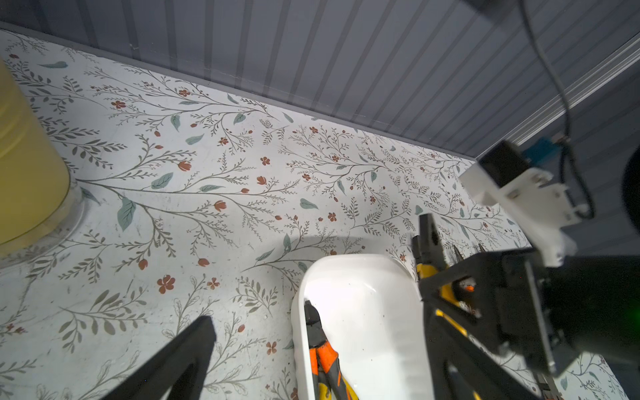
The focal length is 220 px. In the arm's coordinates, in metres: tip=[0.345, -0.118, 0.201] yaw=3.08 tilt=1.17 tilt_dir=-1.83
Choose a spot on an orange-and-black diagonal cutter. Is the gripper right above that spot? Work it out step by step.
Orange-and-black diagonal cutter: pixel (318, 343)
Where the gripper would land: (244, 361)
Offset right in the image ≈ 0.067 m
Offset up in the image ≈ 0.014 m
Image right, in the arm's axes = (cos(yaw), sin(yaw)) = (cos(3.08), sin(3.08)) = (-0.998, 0.062)
Image up, in the arm's axes = (-sin(yaw), cos(yaw)) = (-0.062, -0.998)
Move = offset right × image right + offset up × image up = 0.067 × (-0.998, 0.062) + 0.014 × (-0.062, -0.998) = (-0.068, -0.010) m
New position = tip + move = (0.345, -0.118) + (-0.068, -0.010) = (0.277, -0.128) m
Distance to move = √((-0.068)² + (-0.010)²) = 0.069 m
Lined up (within 0.02 m)? 0.069 ≥ 0.02, so no
